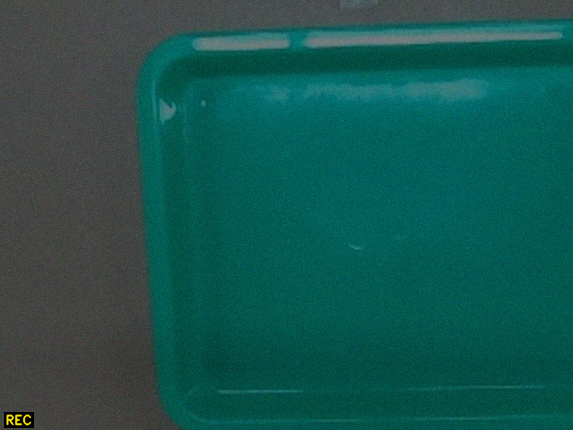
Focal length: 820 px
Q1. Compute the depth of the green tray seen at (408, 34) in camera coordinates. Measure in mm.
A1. 525 mm

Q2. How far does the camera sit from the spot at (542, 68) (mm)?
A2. 533 mm

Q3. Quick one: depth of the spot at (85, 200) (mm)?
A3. 574 mm

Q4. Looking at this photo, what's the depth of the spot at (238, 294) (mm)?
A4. 567 mm

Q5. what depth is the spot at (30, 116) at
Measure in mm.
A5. 572 mm

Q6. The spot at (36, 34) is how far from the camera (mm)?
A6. 565 mm

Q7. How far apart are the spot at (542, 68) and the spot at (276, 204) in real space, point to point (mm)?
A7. 195 mm

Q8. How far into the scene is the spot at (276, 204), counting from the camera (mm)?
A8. 559 mm

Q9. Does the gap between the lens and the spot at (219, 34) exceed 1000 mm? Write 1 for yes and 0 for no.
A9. 0

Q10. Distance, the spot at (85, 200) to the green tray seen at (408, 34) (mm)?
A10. 243 mm

